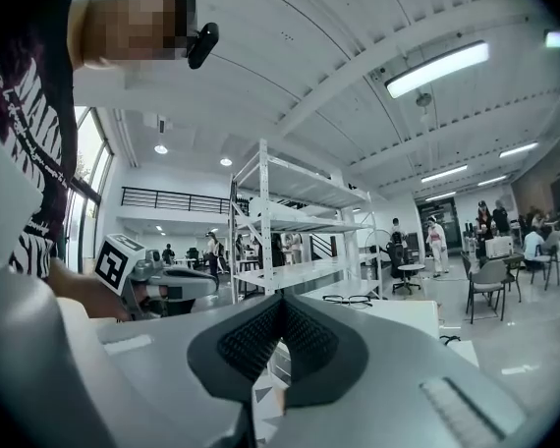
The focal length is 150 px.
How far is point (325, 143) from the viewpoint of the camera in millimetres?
2338

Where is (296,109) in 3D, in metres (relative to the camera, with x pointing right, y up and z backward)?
(0.186, 1.414, -1.549)

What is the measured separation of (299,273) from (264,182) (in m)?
0.697

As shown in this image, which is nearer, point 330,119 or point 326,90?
point 326,90

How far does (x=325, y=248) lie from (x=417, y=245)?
132.88 inches

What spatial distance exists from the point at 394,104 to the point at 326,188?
1606mm

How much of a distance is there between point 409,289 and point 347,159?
302.6cm

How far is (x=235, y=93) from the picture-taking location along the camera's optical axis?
133.5 cm

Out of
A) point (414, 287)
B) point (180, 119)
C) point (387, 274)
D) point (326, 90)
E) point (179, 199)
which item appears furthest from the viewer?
point (179, 199)

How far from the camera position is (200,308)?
216.5cm

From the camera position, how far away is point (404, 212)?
4.236 m

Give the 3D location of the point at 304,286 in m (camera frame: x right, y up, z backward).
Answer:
(0.703, -1.858, -4.167)

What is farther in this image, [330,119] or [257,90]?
[330,119]

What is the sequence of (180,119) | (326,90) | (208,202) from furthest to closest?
1. (208,202)
2. (180,119)
3. (326,90)

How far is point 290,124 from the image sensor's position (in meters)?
1.669

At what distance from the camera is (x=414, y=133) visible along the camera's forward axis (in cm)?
177.0

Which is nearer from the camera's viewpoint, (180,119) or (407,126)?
(180,119)

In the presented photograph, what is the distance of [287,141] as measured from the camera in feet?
6.356

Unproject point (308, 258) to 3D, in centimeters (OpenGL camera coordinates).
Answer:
(87.7, -106.6, -438.3)

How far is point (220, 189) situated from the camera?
6.855 m

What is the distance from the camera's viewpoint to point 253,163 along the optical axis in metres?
1.129

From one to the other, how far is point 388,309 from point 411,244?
563.5 centimetres

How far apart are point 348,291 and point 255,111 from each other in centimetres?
258.2
